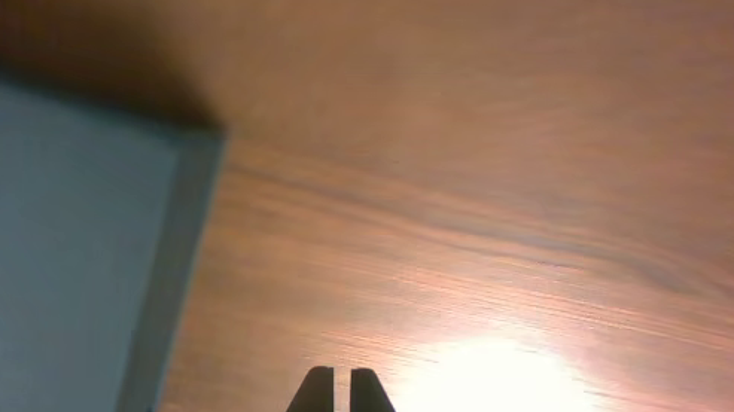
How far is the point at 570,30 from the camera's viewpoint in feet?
0.90

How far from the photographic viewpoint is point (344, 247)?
28.4 cm

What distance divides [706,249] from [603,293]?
0.218 feet

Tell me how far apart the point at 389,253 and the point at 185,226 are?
0.381 feet

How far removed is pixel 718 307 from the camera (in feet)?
1.00

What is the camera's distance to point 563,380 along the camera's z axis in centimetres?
30.6

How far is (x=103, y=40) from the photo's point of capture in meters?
0.26

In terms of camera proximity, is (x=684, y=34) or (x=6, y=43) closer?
(x=6, y=43)

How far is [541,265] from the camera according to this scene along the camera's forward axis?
29.4 cm

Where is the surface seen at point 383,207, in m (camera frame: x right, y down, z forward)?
(0.009, 0.001, 0.282)

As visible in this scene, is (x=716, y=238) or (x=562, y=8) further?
(x=716, y=238)

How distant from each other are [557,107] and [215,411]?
274 mm

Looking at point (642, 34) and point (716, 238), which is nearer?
point (642, 34)

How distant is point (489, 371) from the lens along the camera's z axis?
0.30 m

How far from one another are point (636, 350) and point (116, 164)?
31.1 centimetres

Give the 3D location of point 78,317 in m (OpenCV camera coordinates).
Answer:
(-0.122, 0.047, 0.195)

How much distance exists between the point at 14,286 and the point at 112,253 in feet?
0.14

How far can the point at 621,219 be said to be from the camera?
11.54 inches

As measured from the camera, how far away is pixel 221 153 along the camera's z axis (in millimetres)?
271

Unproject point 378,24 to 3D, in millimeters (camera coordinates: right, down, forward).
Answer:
(6, -100, 268)

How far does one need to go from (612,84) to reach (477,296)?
5.68 inches
